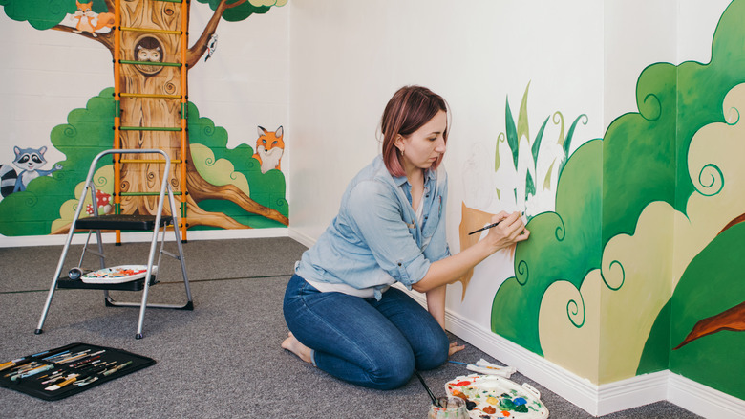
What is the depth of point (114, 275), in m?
2.31
